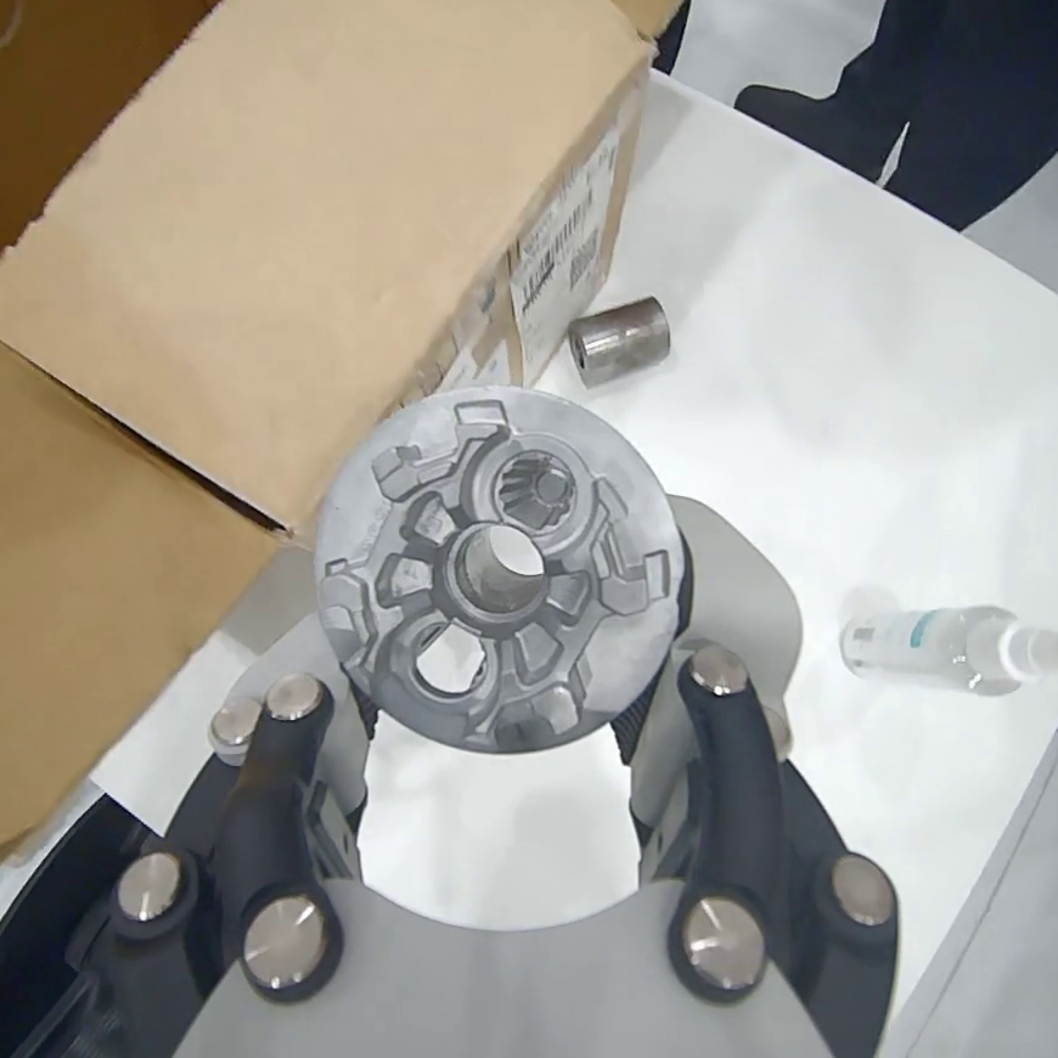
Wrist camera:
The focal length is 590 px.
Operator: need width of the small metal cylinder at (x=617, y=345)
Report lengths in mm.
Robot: Approximately 38 mm.
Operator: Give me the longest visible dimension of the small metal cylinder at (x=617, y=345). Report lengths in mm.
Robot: Approximately 59 mm.
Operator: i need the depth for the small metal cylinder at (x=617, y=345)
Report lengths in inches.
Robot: Approximately 13.1 in.
